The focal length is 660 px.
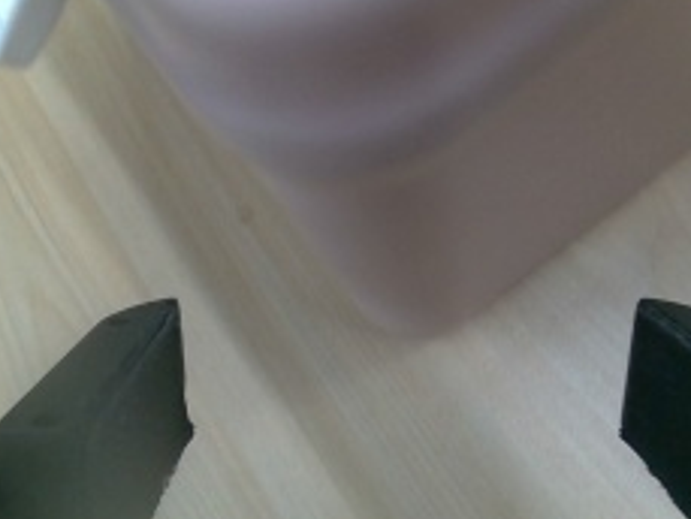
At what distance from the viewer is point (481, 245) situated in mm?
147

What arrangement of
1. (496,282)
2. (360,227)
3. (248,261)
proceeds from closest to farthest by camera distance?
(360,227)
(496,282)
(248,261)

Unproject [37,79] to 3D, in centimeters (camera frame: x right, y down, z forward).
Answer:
(-12.4, -7.2, 26.8)

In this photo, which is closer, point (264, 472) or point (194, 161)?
point (264, 472)

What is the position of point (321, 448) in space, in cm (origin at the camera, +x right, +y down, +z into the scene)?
(-0.7, 5.8, 19.7)

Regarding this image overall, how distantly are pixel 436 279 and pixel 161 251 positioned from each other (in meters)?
0.117

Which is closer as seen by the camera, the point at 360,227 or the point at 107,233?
the point at 360,227

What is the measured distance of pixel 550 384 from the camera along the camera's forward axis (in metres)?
0.190

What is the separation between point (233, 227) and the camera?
0.745 feet

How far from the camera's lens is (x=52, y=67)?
0.268m

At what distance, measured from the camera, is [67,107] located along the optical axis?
26.0 cm

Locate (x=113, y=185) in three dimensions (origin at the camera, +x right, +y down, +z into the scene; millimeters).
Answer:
(-85, -27, 244)

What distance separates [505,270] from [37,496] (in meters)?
0.136

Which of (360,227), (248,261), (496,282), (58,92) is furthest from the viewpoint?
(58,92)

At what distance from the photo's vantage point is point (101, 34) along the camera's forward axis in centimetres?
26.8

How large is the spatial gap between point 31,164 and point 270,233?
104 millimetres

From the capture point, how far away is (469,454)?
0.188 metres

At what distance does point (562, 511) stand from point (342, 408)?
7.0 centimetres

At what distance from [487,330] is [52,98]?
0.191m

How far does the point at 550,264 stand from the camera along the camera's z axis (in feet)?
0.661

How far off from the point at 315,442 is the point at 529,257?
0.276 feet

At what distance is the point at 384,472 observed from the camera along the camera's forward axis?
191 millimetres
